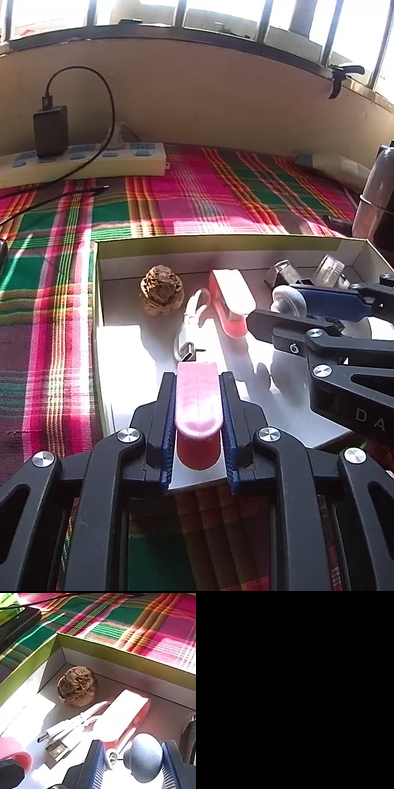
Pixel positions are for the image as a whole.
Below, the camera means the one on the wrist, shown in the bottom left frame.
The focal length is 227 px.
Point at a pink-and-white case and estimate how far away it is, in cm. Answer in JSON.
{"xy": [123, 715], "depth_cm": 13.9}
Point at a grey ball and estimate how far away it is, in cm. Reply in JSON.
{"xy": [143, 757], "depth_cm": 10.5}
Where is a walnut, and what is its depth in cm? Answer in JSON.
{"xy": [78, 687], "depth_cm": 15.4}
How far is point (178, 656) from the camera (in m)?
0.21
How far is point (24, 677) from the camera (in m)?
0.16
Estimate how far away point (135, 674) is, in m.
0.17
